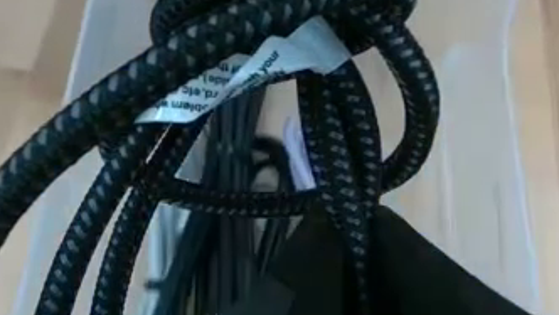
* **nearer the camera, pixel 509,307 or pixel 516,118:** pixel 509,307
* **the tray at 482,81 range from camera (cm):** 24.7
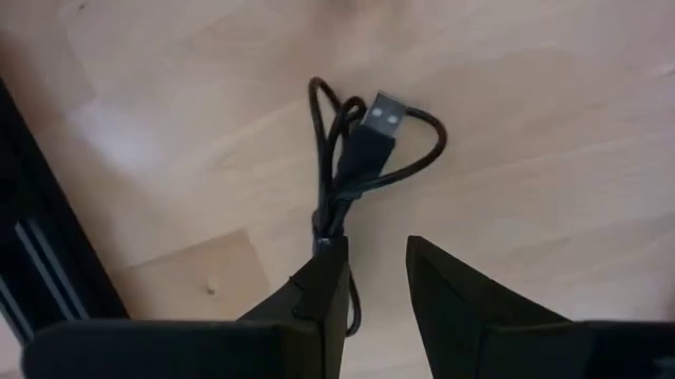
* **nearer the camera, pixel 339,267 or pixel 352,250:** pixel 339,267
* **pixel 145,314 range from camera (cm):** 21.8
